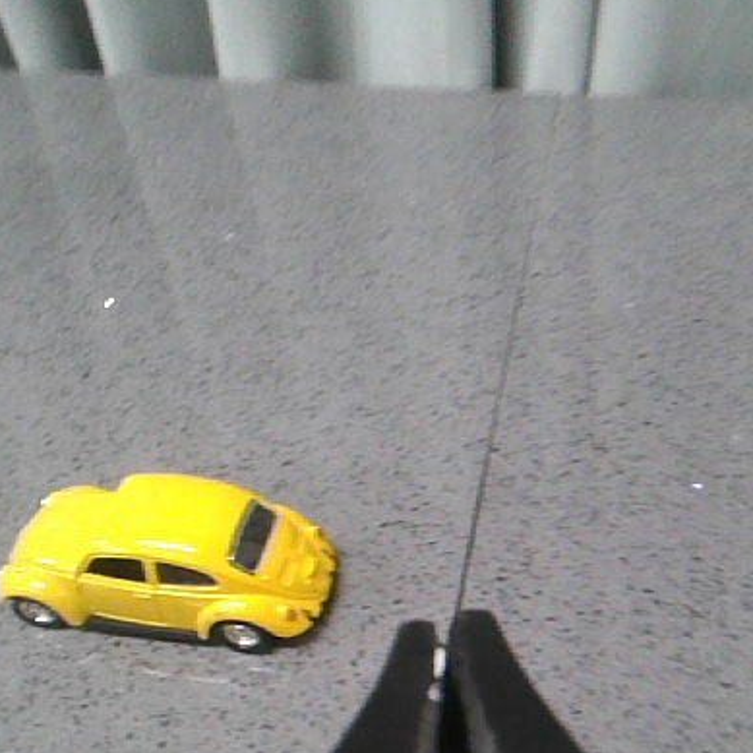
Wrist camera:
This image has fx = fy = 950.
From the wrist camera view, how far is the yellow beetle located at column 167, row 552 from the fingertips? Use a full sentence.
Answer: The gap between the jaw tips and the yellow beetle located at column 167, row 552 is about 189 mm.
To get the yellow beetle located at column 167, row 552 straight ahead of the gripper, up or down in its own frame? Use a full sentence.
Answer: In the tool frame, pointing straight at the yellow beetle located at column 167, row 552 requires the gripper to move down.
